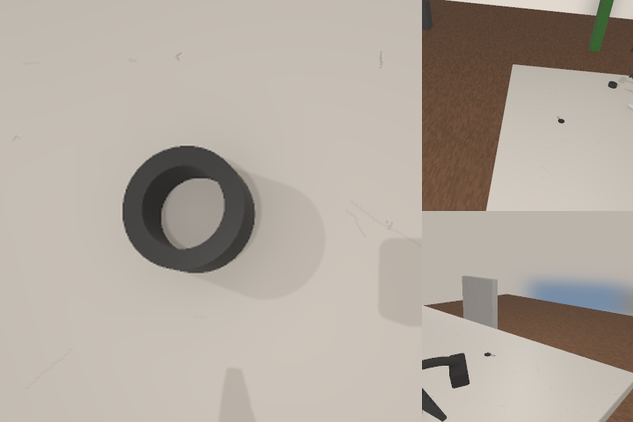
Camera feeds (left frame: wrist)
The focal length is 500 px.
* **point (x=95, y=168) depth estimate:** 22.9 cm
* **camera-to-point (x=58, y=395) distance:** 21.5 cm
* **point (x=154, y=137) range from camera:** 22.4 cm
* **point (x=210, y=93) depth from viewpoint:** 22.1 cm
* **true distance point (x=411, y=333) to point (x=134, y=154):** 13.6 cm
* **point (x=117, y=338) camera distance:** 21.2 cm
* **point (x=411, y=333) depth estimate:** 17.9 cm
